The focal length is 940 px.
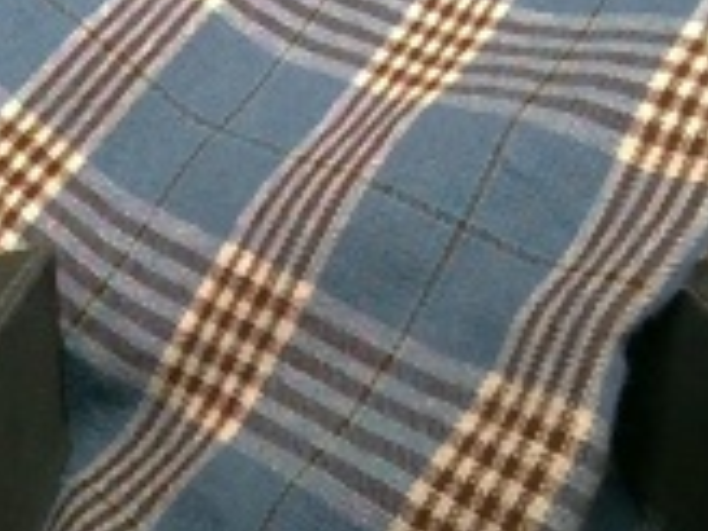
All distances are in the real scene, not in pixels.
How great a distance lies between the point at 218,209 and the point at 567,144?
0.039 metres

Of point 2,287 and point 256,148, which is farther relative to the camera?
point 256,148

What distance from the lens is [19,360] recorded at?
83mm

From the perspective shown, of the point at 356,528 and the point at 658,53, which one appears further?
the point at 658,53

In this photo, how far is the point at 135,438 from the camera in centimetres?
9.8

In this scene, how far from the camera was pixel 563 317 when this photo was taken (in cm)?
9.5

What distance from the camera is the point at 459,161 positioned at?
10.4 centimetres

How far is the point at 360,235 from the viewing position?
0.327 ft

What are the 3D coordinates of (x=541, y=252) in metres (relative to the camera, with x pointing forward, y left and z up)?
(0.098, -0.019, 0.001)

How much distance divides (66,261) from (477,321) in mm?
48

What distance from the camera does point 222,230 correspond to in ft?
0.342

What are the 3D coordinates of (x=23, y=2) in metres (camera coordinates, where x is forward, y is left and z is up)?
(0.125, 0.046, 0.036)

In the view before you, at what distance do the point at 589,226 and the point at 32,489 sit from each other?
60mm

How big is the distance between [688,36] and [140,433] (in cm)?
8.7

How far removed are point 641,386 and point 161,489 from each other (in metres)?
0.049

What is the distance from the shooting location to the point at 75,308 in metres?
0.105

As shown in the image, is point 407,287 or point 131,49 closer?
point 407,287

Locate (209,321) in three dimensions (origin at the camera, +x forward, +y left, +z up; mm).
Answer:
(100, 16, -6)

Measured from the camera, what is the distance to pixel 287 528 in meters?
0.092

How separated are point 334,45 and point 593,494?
0.216ft

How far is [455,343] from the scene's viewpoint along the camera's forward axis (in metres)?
0.096
